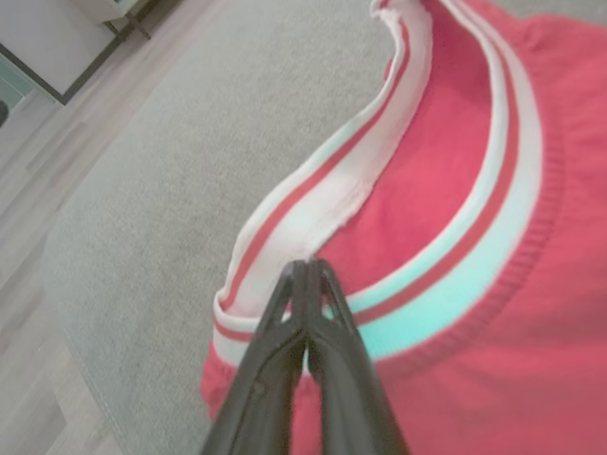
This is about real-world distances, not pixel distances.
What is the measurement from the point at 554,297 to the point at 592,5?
0.138 m

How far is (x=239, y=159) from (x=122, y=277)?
0.360 feet

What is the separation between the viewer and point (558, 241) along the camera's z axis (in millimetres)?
86

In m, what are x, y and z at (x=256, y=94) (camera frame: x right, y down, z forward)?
(-0.031, -0.089, 0.260)

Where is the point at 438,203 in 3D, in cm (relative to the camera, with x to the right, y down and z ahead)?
(3.8, -0.7, 10.9)

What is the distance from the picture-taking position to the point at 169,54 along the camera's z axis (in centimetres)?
151.9

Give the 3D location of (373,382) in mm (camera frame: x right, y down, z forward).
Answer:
(12, 27, 66)

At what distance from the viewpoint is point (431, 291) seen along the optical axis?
0.092m

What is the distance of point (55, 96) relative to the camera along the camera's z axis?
1.825 m

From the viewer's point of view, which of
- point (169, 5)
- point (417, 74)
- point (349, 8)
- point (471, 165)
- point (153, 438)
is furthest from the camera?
point (169, 5)

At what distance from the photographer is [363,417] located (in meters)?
0.060

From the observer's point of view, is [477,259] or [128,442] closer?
[477,259]

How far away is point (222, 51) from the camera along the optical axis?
1.131 feet

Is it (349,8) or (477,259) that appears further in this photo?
(349,8)

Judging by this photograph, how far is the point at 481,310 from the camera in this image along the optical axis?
0.087 metres

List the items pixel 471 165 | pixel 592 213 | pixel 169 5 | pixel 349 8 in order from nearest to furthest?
1. pixel 592 213
2. pixel 471 165
3. pixel 349 8
4. pixel 169 5

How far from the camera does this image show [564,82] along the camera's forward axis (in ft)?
0.360

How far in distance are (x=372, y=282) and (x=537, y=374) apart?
0.043m

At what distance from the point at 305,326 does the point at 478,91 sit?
0.091 m

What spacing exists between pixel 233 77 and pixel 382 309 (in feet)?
0.832

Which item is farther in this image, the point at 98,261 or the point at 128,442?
the point at 98,261

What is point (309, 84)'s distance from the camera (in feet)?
0.755
